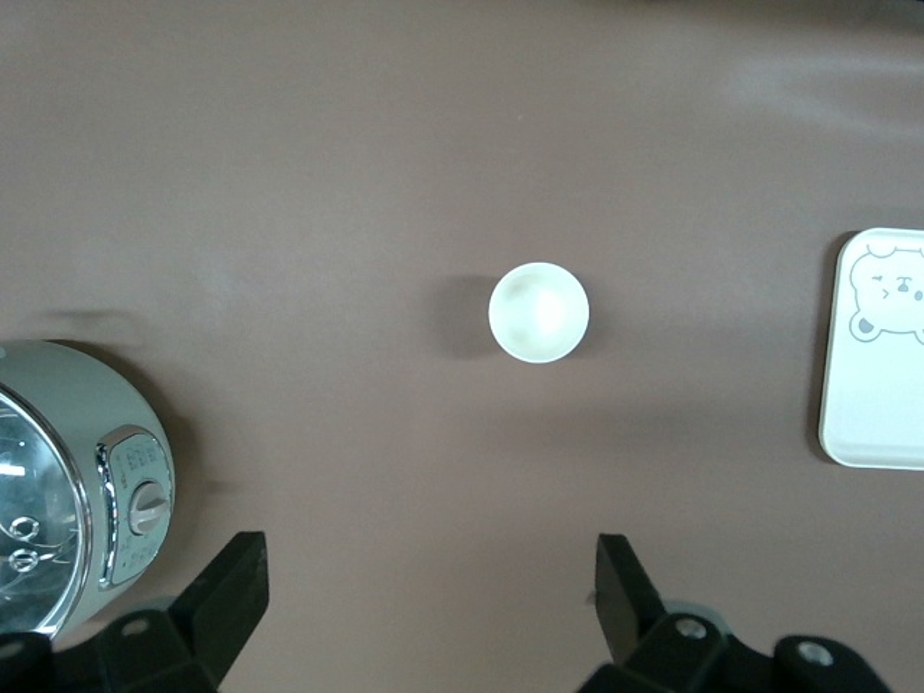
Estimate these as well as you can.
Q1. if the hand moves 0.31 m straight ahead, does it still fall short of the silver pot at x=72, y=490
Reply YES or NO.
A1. NO.

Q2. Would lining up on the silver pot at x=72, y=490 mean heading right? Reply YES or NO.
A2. NO.

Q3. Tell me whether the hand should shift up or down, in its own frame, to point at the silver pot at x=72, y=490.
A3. Down.

